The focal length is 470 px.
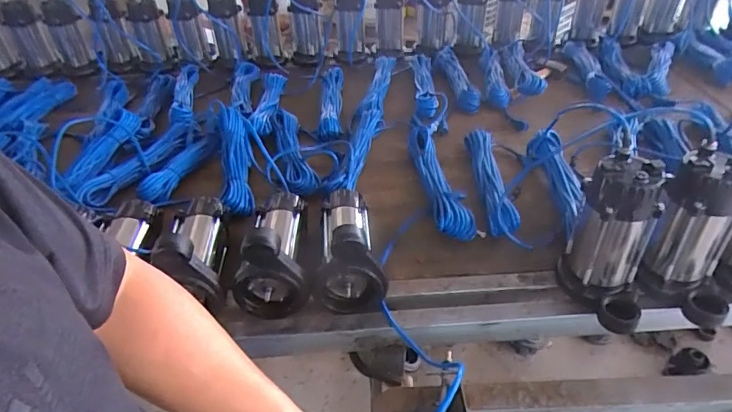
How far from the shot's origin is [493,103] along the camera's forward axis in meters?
1.276

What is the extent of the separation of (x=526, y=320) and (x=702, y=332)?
121.4cm

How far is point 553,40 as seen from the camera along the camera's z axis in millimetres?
1476

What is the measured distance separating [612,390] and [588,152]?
1.886 feet

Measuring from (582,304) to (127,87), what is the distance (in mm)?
1324

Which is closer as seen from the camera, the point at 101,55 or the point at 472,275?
the point at 472,275

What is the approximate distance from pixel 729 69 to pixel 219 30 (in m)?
1.445

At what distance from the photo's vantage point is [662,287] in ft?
2.504

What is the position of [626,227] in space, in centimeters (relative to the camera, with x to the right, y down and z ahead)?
(37.4, 3.0, 68.5)

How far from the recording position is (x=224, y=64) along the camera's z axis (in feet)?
4.692

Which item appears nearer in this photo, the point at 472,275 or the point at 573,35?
the point at 472,275

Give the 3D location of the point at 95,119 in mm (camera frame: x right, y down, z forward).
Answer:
(-668, -214, 1152)

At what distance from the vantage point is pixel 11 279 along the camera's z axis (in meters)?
0.240

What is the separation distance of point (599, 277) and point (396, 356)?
35.4 centimetres

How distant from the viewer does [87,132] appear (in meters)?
1.190

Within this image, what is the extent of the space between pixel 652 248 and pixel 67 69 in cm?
160.9

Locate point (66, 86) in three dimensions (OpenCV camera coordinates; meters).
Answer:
(-0.915, -0.363, 1.426)

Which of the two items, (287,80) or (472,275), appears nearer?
(472,275)

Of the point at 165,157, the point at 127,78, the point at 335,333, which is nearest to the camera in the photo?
the point at 335,333

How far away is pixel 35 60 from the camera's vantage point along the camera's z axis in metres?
1.413

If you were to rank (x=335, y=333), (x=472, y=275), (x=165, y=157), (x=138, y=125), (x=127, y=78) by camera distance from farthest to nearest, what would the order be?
(x=127, y=78), (x=138, y=125), (x=165, y=157), (x=472, y=275), (x=335, y=333)

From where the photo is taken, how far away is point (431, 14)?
1.402 meters

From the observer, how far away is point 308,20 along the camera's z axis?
4.693 ft
